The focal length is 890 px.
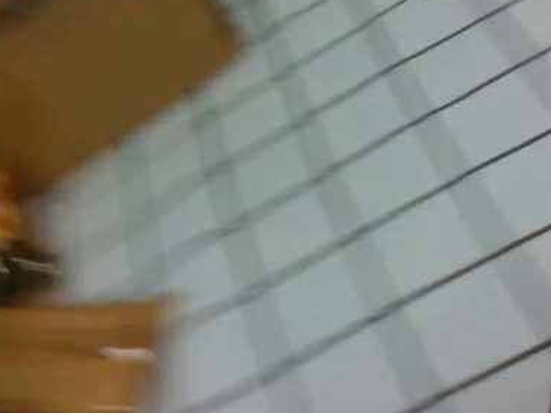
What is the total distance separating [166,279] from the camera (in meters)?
0.392

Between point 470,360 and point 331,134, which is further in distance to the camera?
point 331,134

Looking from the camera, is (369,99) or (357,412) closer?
(357,412)

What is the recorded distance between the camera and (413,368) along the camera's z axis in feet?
1.000

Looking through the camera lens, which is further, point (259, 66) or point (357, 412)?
point (259, 66)

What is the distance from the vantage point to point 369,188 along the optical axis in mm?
364

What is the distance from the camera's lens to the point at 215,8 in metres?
0.450

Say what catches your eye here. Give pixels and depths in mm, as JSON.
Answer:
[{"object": "brown bar", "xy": [66, 366], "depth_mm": 365}]

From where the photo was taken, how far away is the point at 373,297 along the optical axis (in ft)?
1.084

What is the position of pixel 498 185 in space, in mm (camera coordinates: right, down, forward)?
(83, -8, 333)

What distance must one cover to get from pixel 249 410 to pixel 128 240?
125mm

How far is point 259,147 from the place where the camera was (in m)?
0.414

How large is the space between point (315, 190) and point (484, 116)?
2.98 inches

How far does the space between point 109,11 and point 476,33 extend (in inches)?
6.68

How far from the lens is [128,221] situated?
16.91 inches

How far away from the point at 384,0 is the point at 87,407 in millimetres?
237

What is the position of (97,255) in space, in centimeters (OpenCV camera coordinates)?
(-8.5, 2.3, 42.6)

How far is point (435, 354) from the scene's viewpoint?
11.95 inches
